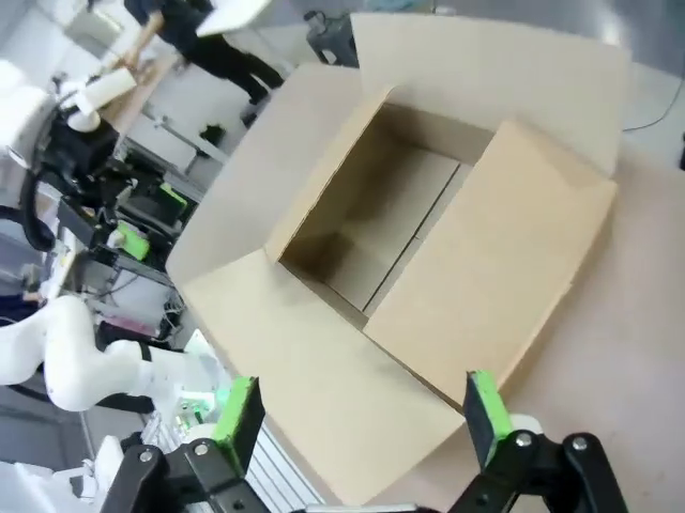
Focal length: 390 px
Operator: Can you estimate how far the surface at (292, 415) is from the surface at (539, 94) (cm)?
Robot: 35.2 cm
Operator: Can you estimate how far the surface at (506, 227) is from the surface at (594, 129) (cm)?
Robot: 12.0 cm
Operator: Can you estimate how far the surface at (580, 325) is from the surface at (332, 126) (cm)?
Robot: 53.4 cm
